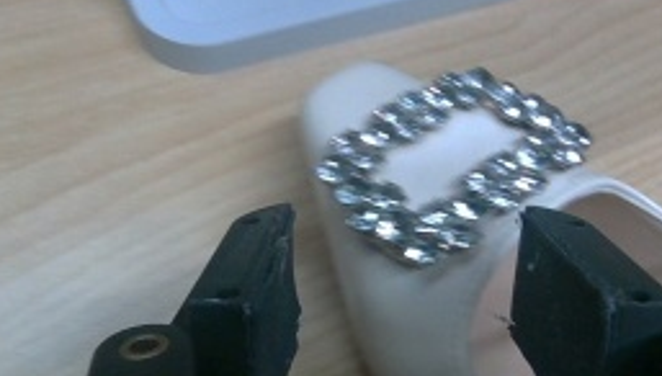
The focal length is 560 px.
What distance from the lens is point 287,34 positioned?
0.184 meters

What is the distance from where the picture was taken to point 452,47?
201 mm

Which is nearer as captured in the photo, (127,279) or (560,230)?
(560,230)

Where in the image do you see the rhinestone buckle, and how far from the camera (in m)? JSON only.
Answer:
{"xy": [452, 163], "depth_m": 0.129}

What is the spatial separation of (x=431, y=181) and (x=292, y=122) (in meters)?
0.064

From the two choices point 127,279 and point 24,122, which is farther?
point 24,122

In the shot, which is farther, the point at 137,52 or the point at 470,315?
the point at 137,52

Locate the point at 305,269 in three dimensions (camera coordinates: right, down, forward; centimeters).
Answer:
(-0.7, 2.2, 15.2)

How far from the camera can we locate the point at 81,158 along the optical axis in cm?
16.3

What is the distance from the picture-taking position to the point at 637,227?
131 millimetres

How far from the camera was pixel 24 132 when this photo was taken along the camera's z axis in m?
0.166

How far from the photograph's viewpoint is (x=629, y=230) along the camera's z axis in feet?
0.434

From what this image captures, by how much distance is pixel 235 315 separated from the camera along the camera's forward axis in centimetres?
7.3

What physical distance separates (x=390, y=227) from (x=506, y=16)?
13.1 cm

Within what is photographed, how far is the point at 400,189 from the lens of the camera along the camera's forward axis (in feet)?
0.407

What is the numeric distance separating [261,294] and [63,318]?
85 millimetres

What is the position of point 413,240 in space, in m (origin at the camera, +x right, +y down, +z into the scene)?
(0.017, 0.011, 0.116)
